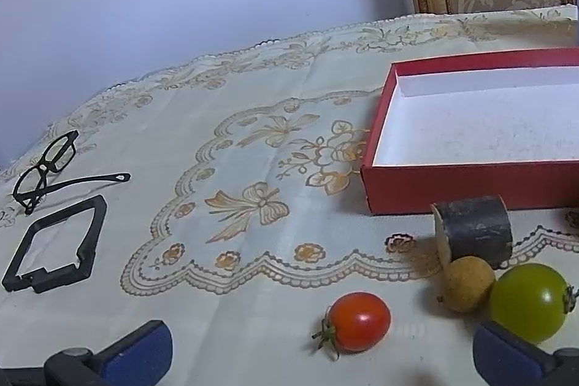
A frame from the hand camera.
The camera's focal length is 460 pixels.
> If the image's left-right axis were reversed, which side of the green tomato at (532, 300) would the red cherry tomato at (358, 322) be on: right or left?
right
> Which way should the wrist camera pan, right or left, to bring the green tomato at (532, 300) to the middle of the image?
right
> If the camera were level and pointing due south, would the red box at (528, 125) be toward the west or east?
west
